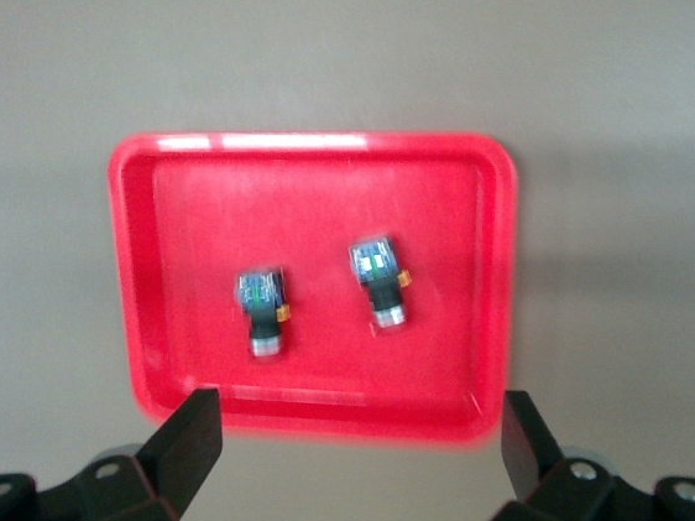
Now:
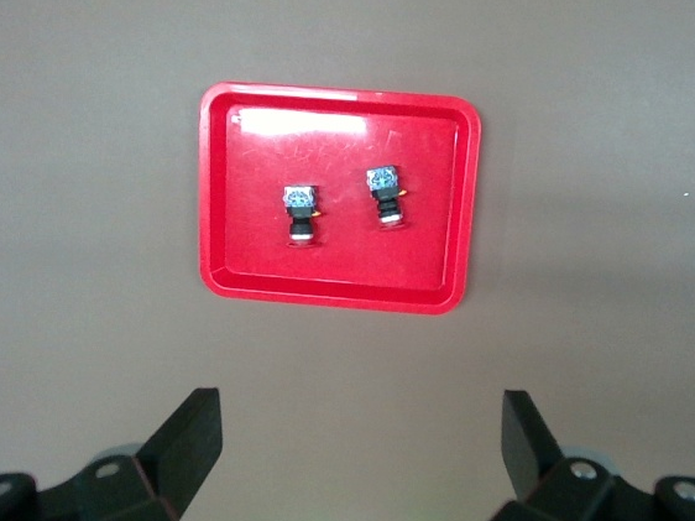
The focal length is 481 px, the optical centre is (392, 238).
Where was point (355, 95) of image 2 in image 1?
[327, 139]
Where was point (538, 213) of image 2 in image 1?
[608, 291]
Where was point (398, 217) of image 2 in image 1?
[400, 309]
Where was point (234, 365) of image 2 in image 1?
[195, 505]
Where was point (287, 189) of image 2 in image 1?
[241, 277]
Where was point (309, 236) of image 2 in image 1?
[277, 340]
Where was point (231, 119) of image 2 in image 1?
[160, 181]
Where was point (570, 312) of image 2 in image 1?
[662, 428]
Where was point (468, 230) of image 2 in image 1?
[504, 326]
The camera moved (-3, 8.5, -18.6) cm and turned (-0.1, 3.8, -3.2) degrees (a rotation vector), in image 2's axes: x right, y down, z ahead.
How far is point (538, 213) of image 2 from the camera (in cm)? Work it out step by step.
In image 1: (608, 291)
Lens distortion: small
Corrected for the turn = (608, 291) rotated by (0.1, -3.8, 3.2) degrees = (568, 300)
Disparity in y = 300 − 213 = 87 px
Pixels from centre = 300 − 238 = 62 px
Depth = (focal length × move down − pixels from centre × move ahead) ÷ disparity = (481 × 8.5 − 62 × (-18.6)) ÷ 87 = (4088.5 − (-1153.2)) ÷ 87 = 5241.7 ÷ 87 = 60.2 cm
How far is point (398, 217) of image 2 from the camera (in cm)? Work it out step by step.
In image 1: (400, 309)
Lens distortion: small
Corrected for the turn = (400, 309) rotated by (0.1, -3.8, 3.2) degrees = (364, 308)
Disparity in y = 308 − 217 = 91 px
Pixels from centre = 308 − 238 = 70 px
Depth = (focal length × move down − pixels from centre × move ahead) ÷ disparity = (481 × 8.5 − 70 × (-18.6)) ÷ 91 = (4088.5 − (-1302)) ÷ 91 = 5390.5 ÷ 91 = 59.2 cm
